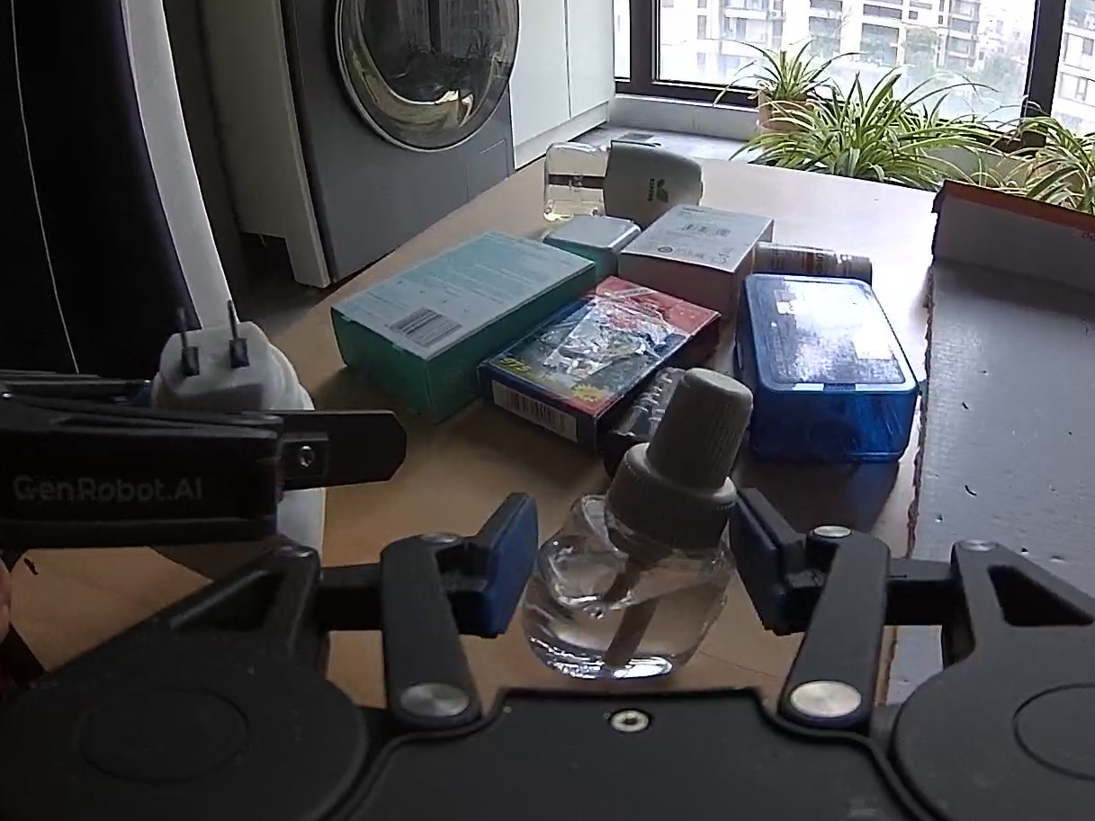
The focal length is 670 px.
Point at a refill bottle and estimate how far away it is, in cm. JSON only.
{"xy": [635, 579], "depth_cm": 12.0}
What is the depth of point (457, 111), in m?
1.18
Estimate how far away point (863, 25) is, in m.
1.68
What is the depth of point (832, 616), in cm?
7.1
